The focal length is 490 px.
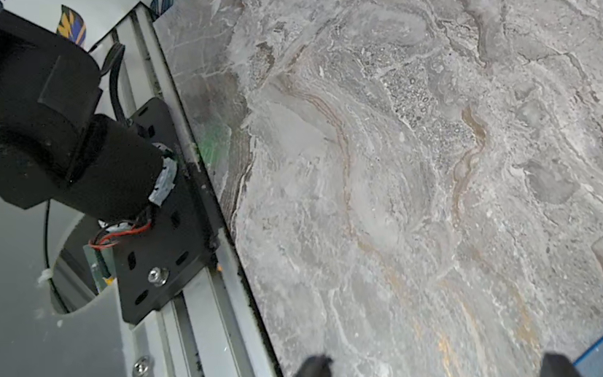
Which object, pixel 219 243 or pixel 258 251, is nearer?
pixel 258 251

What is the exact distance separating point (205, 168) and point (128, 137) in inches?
2.26

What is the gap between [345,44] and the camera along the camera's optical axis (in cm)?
38.5

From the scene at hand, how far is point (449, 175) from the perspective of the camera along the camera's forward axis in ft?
0.91

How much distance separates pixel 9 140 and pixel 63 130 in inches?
0.96

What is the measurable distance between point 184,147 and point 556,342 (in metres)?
0.33

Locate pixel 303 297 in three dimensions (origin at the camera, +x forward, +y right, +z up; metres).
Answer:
(0.307, 0.005, -0.057)

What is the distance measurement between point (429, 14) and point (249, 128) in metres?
0.17

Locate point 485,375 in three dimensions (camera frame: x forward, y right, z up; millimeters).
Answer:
(223, 84, -79)

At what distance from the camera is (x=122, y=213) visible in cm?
40.2

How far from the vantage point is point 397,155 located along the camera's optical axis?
1.007 feet

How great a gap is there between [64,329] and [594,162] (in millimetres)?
375

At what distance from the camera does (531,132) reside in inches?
9.95

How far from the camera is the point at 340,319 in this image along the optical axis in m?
0.28

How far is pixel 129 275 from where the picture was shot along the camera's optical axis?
39.3 cm

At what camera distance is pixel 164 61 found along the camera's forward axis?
54.6cm

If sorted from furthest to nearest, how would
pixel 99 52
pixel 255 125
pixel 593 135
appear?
pixel 99 52, pixel 255 125, pixel 593 135

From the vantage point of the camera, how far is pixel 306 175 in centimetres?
35.0

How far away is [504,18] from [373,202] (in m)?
0.14

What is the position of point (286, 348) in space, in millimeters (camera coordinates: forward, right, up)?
(300, -4, -80)

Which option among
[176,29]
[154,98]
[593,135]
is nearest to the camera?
[593,135]

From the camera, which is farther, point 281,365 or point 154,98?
point 154,98

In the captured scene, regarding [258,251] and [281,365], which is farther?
[258,251]
